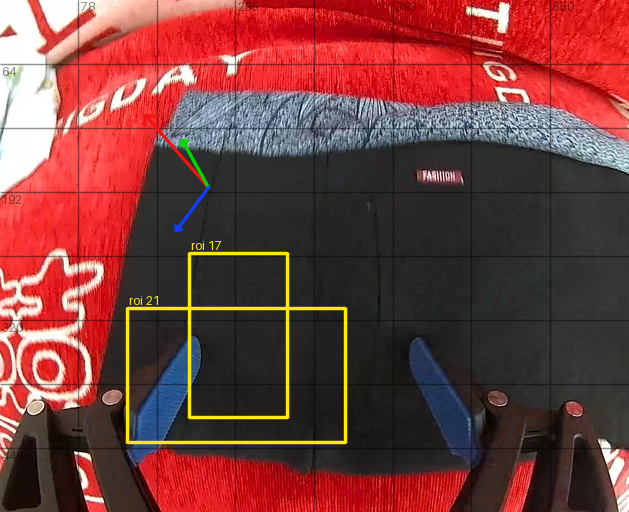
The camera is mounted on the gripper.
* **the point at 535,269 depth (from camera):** 4.5 inches
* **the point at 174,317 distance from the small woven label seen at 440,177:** 5.6 inches
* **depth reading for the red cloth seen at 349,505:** 4.2 inches
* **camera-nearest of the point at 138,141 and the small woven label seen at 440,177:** the small woven label seen at 440,177
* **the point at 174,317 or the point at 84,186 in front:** the point at 174,317
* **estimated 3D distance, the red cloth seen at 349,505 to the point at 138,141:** 9.9 inches
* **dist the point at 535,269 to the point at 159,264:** 7.2 inches
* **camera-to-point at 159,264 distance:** 5.2 inches
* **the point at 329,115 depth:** 6.0 inches
